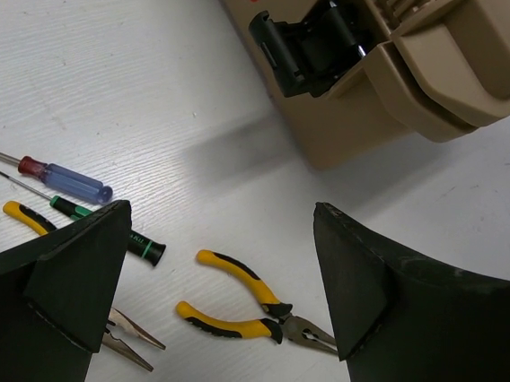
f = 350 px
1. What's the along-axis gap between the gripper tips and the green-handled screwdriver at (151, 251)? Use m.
about 0.047 m
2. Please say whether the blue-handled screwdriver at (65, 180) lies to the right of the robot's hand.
nope
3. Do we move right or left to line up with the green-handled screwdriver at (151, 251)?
left
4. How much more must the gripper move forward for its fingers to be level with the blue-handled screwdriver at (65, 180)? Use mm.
about 89 mm
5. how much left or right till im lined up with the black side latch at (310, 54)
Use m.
0.054 m to the right
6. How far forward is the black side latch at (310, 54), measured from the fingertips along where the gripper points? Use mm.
about 120 mm
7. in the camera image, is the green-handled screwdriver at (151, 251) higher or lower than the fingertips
lower
